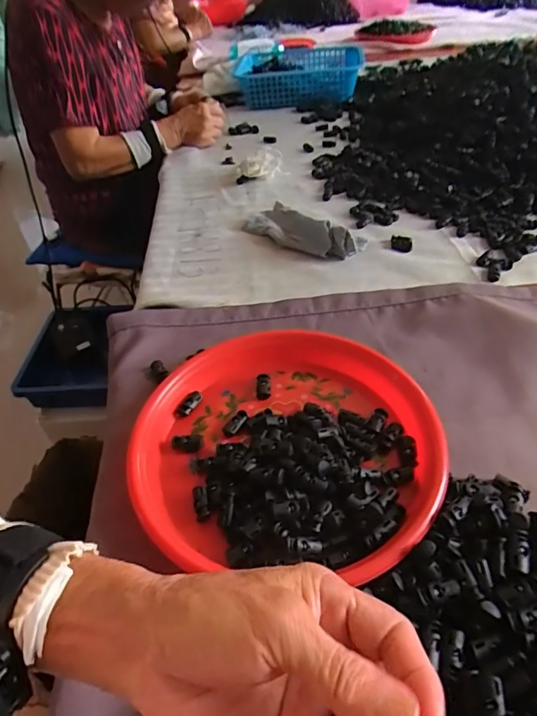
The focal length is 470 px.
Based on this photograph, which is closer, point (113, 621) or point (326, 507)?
point (113, 621)

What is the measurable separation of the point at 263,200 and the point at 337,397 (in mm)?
439

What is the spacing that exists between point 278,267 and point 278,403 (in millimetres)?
240

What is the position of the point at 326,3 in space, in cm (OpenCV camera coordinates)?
(22.8, -139.1, 184.8)

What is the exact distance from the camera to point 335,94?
1097mm

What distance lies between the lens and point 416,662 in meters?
0.178

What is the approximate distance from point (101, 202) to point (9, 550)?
3.084ft

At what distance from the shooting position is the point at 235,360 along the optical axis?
0.481 metres

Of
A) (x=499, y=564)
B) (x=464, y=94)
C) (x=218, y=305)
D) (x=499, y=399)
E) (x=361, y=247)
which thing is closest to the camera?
(x=499, y=564)

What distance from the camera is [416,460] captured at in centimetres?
39.4

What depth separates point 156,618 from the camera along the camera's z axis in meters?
0.189

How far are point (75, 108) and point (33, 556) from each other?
35.16 inches

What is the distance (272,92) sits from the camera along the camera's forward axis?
110.9 cm

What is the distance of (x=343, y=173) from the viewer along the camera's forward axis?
792mm

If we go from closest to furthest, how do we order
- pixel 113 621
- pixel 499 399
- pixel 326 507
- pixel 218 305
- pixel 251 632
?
1. pixel 251 632
2. pixel 113 621
3. pixel 326 507
4. pixel 499 399
5. pixel 218 305

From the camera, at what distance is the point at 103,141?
922mm

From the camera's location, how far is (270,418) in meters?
0.427

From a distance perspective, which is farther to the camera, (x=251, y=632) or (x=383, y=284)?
(x=383, y=284)

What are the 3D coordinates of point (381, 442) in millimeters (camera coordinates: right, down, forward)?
(98, 73, 407)

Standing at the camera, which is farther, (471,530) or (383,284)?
(383,284)

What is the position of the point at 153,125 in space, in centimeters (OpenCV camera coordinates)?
(-22.9, -46.2, 93.8)

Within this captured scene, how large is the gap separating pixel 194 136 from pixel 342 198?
0.402 metres

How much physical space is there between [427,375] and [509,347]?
0.297 feet
